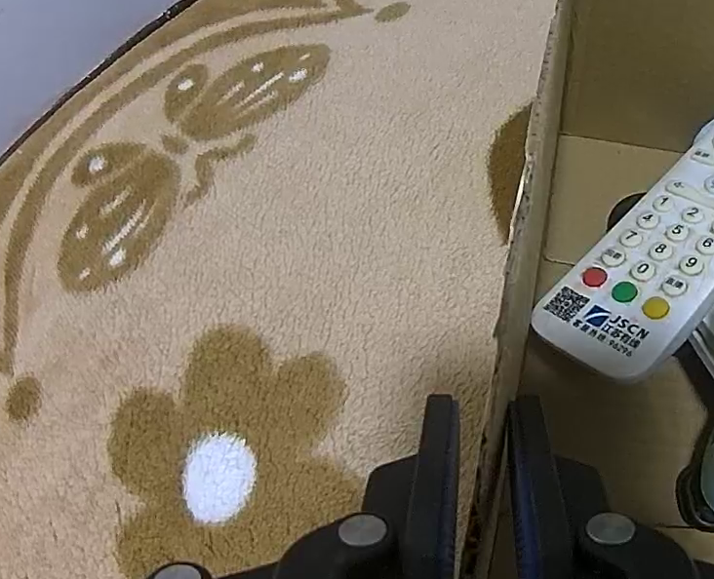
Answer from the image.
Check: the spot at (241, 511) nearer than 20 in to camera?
Yes.
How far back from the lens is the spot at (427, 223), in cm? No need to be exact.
~25 cm.
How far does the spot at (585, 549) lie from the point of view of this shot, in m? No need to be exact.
~0.07 m.
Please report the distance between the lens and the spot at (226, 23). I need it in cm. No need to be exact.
~39 cm.
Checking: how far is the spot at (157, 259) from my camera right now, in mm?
~281 mm.
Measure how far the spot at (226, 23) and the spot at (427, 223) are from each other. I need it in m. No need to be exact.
~0.24 m.
